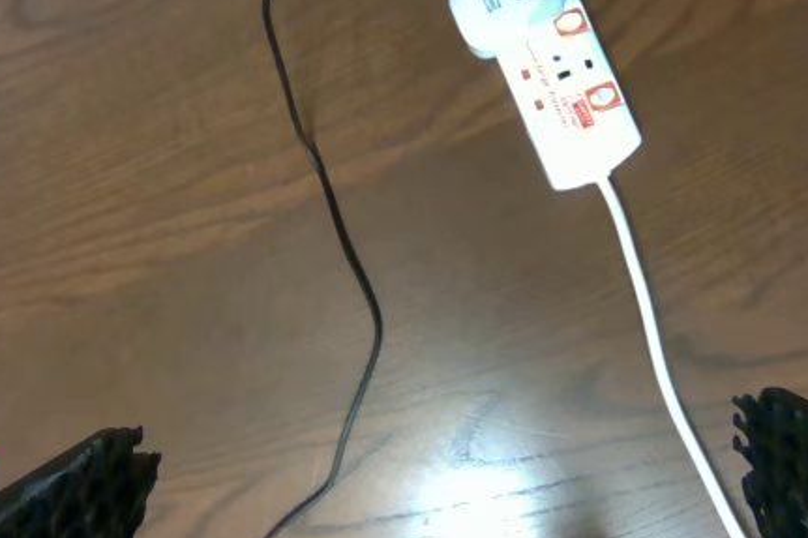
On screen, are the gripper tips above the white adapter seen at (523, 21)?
no

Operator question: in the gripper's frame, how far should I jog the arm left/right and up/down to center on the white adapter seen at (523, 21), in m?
0.062 m right, 0.036 m up

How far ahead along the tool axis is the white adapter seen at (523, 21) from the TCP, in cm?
32.2 cm

